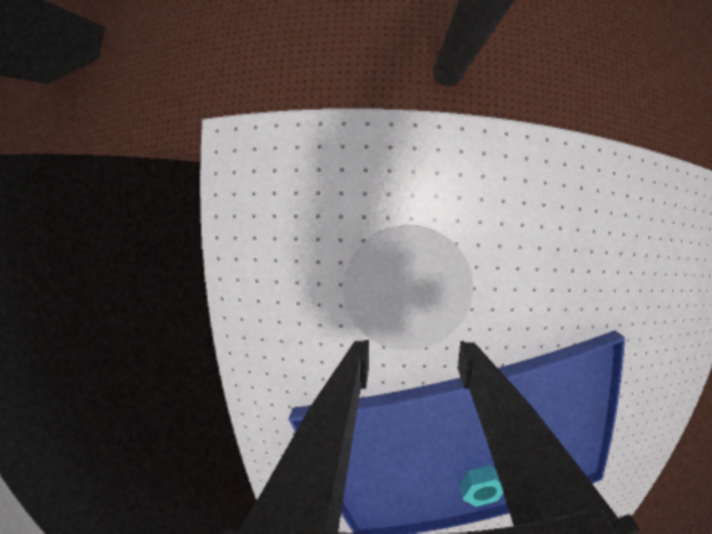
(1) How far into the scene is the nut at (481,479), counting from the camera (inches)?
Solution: 9.8 inches
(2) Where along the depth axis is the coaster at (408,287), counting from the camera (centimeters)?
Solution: 22.9 centimeters
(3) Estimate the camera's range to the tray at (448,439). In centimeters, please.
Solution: 25.9 centimeters
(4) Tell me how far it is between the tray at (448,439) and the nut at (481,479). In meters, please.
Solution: 0.057 meters
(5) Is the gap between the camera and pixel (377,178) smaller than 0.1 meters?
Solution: no
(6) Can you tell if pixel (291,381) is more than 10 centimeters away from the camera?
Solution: yes
